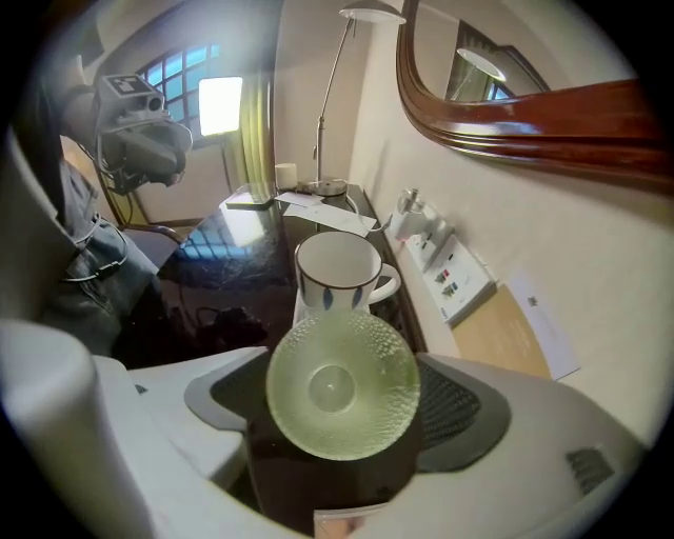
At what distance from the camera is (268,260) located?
308 millimetres

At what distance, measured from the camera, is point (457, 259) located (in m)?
0.175

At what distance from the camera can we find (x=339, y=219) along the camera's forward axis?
446mm

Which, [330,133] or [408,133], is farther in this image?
[330,133]

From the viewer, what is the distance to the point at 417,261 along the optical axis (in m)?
0.265

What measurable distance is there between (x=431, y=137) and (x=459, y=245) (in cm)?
17.6

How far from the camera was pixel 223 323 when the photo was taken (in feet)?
0.677

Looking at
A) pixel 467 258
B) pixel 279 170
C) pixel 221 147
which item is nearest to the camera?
pixel 467 258

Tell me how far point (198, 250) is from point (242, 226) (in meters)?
0.130

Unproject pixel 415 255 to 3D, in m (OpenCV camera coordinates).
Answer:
(0.137, -0.032, 0.271)

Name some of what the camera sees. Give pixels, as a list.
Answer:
- green pebbled glass cup [343,384]
- white mug [337,268]

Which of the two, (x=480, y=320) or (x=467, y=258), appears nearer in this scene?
(x=480, y=320)

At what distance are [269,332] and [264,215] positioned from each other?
1.193ft

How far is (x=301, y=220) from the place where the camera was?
0.425 meters

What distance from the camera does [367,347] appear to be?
0.079 metres

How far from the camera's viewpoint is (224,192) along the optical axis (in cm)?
118.4

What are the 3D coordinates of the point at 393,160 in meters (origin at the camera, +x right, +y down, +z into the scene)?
(0.149, -0.312, 0.375)

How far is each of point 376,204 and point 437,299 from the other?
1.344 ft
